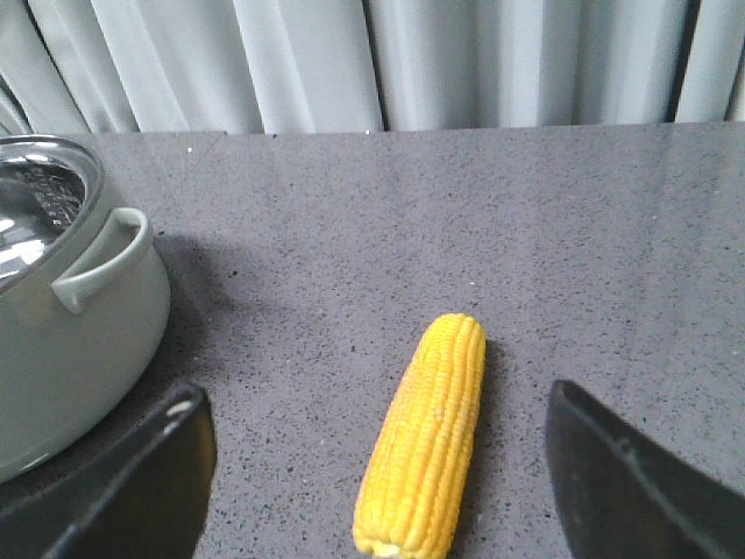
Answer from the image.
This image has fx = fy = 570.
**What distance lies between the corn at 408,509 and the tips of the gripper? Reply in plain English.**
Distance from the claw tips to the corn at 408,509 is estimated at 17.3 cm.

